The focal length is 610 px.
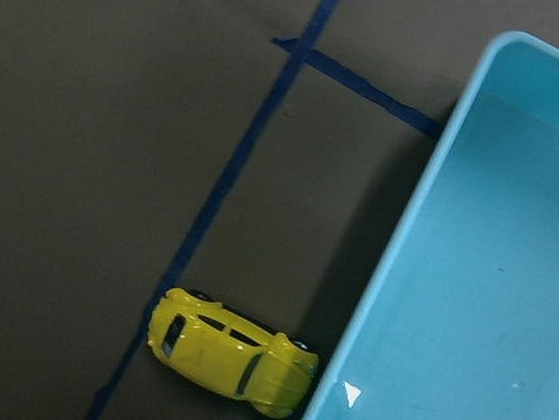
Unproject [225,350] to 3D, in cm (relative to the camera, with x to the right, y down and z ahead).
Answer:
(-3.1, 8.2, 35.6)

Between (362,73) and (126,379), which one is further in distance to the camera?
(126,379)

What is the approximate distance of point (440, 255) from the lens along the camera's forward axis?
1.225ft

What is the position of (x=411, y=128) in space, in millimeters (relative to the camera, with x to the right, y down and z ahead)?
(81, -50, 371)

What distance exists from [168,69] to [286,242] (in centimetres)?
13.0

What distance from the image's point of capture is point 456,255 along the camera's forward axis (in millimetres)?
372

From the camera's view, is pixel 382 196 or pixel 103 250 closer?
pixel 382 196

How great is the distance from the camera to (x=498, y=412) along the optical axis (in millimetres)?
376

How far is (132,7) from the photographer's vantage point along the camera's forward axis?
0.39 m

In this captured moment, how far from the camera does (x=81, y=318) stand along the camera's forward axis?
0.41 meters

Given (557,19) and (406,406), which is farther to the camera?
(406,406)

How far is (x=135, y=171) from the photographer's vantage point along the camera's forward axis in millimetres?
396

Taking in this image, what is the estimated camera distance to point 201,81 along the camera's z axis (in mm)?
386

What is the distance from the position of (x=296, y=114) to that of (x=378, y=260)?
10.4 cm

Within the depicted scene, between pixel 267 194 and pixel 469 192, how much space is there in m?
0.13

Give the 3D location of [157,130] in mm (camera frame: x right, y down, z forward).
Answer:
(-75, -50, 392)

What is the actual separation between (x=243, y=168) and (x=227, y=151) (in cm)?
1.4

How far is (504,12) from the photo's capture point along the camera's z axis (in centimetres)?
35.9

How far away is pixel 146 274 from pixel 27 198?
90 mm

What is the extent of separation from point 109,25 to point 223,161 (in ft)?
0.36

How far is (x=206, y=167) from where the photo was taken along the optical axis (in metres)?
0.39
